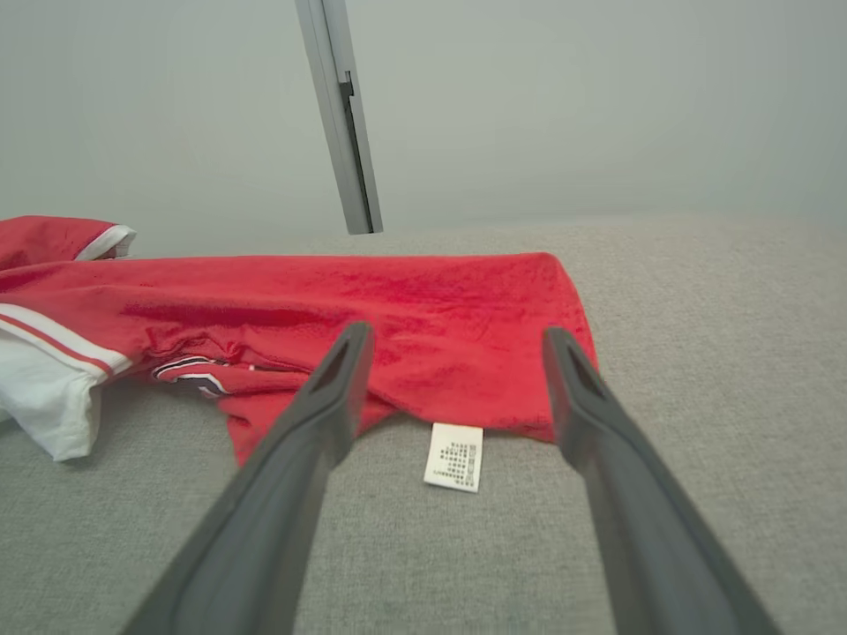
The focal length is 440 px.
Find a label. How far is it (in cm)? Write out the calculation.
Position in the image: (457, 439)
Edges: (450, 488), (459, 426)
Span in the image = √((459 - 450)² + (488 - 426)²) = 63 px
Actual span ≈ 2.9 cm
Depth = focal length · actual span / span in the image = 440 · 2.9 / 63 = 20.3 cm
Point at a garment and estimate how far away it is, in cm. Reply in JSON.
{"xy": [226, 324], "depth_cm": 24.5}
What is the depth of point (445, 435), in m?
0.211
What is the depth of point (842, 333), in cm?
26.9
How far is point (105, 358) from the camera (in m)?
0.222
